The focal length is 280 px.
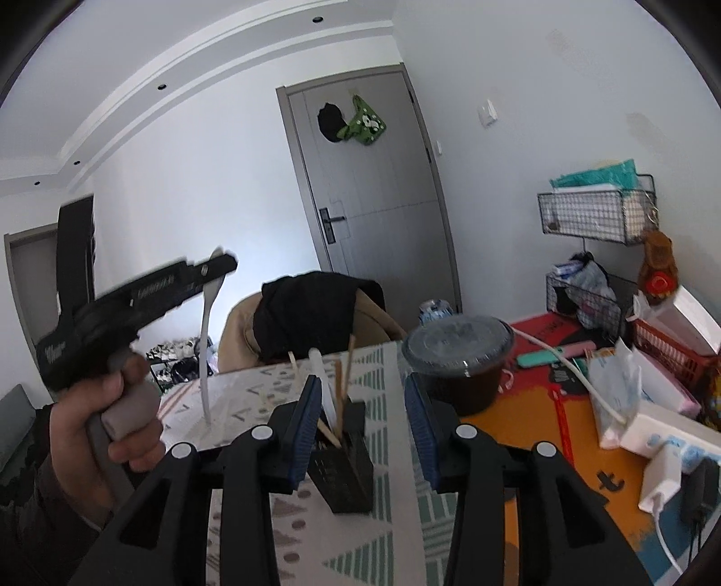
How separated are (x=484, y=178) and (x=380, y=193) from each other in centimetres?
75.9

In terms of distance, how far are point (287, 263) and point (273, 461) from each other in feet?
5.92

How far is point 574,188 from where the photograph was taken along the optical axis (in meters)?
0.38

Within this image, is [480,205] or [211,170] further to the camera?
[211,170]

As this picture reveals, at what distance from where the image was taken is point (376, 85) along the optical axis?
4.528 feet

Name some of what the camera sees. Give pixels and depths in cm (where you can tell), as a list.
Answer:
- dark lidded takeaway bowl [460,361]: 32.2 cm
- black utensil holder [345,469]: 22.0 cm
- spoon [203,342]
- patterned table [253,392]: 54.1 cm
- white cable [581,379]
- black garment [316,316]: 68.5 cm

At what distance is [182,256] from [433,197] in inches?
72.02

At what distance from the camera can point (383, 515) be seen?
0.792 feet

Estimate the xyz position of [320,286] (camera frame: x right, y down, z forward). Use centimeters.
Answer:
(-10.5, -6.1, 71.9)

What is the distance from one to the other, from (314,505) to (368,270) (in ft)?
5.29

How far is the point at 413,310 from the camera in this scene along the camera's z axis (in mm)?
1898

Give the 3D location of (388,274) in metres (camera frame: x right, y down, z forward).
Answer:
(0.184, -0.228, 1.812)

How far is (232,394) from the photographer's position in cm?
55.2

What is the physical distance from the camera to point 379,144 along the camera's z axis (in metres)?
1.53

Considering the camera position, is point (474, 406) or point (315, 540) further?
point (474, 406)

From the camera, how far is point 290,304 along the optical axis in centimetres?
70.5

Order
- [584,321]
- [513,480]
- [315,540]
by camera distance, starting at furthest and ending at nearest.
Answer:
1. [584,321]
2. [315,540]
3. [513,480]

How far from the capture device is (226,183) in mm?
1579
